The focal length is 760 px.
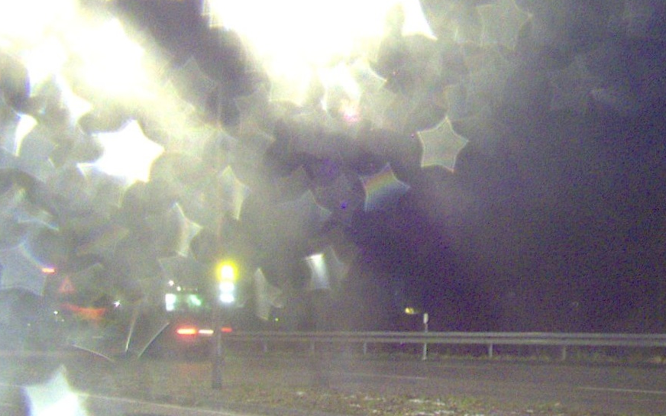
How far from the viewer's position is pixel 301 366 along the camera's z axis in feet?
63.7

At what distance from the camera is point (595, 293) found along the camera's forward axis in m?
24.4

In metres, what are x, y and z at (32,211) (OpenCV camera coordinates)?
(-12.45, 0.24, 32.63)

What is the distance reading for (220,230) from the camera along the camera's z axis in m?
12.5

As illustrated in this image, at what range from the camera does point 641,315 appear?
2373cm

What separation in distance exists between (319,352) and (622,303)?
10.1 m

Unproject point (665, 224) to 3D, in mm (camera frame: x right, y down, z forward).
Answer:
(10092, 466, 22649)

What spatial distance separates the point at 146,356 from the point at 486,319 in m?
10.4

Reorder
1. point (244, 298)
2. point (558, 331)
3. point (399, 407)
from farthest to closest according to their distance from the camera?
point (244, 298) > point (558, 331) > point (399, 407)

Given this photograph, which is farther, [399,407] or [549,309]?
[549,309]

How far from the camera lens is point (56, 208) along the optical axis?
32872 millimetres

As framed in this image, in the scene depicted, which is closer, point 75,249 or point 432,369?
point 432,369

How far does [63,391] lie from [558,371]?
10075mm

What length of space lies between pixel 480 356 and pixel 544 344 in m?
3.06

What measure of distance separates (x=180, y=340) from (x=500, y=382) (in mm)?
10515

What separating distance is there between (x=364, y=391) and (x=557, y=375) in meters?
5.03

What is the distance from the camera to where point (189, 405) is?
11.0 metres

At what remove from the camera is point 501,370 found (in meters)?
16.8

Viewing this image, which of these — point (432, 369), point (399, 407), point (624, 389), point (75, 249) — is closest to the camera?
point (399, 407)

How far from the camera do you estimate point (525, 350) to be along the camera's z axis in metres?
22.8

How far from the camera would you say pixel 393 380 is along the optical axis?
47.5 ft

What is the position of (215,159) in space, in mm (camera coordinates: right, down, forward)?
(-1866, -725, 12540)

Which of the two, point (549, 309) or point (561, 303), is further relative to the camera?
point (561, 303)
